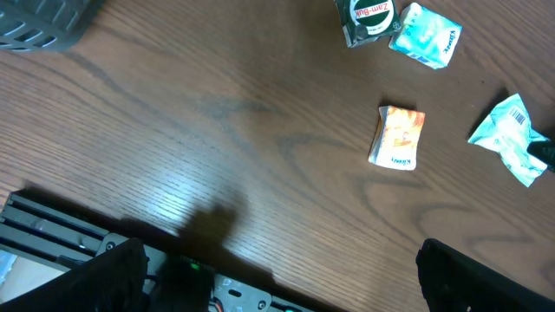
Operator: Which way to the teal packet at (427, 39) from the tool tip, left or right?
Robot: Right
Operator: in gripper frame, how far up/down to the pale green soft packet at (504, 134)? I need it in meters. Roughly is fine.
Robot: Down 0.07 meters
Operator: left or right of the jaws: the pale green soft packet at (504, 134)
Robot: Right
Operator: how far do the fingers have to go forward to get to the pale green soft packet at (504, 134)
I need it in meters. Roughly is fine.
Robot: 0.29 meters
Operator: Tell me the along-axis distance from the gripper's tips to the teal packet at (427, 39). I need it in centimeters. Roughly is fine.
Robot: 30 centimeters
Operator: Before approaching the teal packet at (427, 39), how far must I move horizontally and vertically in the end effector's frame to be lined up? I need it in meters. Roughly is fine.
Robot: Right 0.18 meters, up 0.05 meters
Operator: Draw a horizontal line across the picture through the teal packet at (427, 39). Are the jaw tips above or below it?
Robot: Below
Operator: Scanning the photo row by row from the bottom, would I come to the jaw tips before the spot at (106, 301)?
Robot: No
